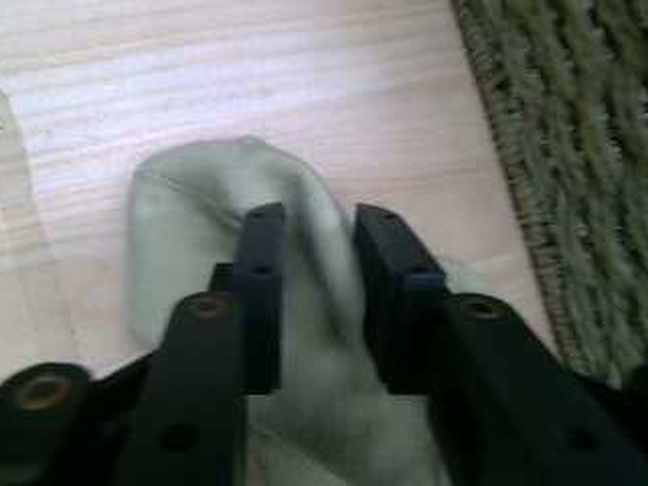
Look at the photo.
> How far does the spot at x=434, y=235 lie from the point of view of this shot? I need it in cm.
14.5 cm
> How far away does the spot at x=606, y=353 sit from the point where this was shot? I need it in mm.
132 mm
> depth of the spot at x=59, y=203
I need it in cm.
12.0 cm
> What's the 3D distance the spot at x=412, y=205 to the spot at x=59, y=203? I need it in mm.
107 mm
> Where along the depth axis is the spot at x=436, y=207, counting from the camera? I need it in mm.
146 mm
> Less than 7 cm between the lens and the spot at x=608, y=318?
No
